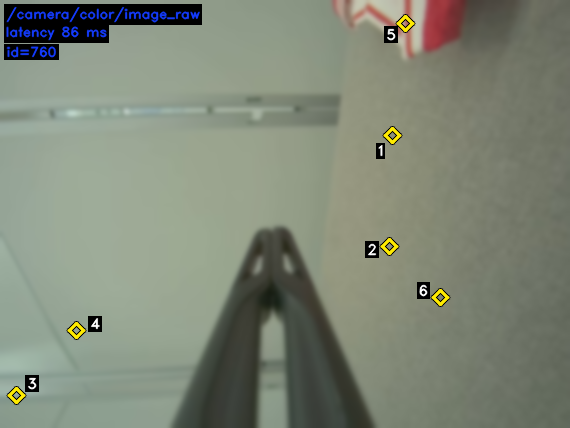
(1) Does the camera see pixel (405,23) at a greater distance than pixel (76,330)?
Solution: No
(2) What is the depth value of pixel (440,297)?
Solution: ~212 mm
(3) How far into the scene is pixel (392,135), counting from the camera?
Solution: ~263 mm
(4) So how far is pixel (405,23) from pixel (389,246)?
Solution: ~177 mm
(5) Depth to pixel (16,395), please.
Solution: ~1168 mm
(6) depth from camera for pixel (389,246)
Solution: ~275 mm
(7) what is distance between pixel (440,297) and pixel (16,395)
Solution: ~1777 mm
